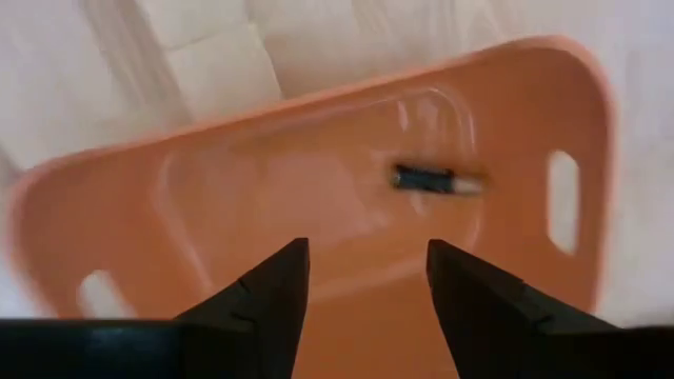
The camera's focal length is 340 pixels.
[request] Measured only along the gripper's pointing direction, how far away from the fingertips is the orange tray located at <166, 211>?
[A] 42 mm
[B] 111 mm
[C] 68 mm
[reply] C
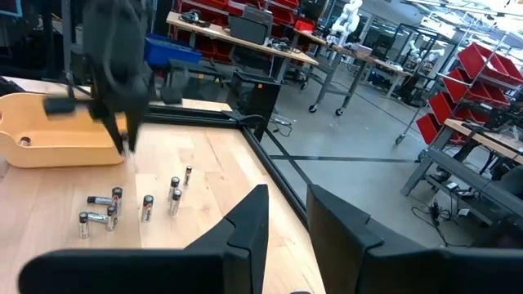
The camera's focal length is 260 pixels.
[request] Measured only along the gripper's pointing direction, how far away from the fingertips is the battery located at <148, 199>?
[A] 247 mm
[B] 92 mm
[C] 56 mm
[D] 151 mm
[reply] A
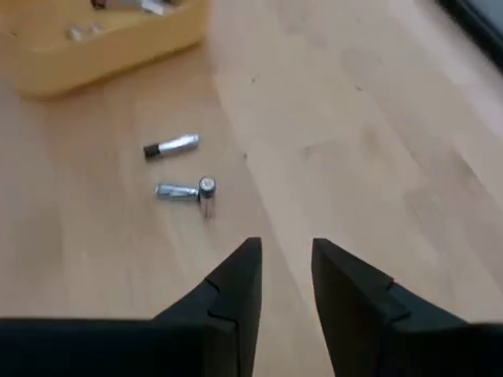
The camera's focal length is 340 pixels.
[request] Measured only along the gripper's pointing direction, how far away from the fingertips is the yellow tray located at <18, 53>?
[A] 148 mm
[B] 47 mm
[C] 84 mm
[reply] A
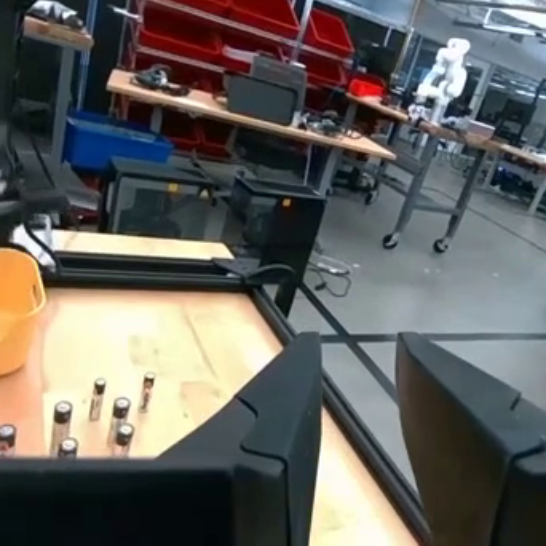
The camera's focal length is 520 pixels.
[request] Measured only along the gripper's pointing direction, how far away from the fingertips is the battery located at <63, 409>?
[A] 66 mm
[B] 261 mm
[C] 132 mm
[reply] B
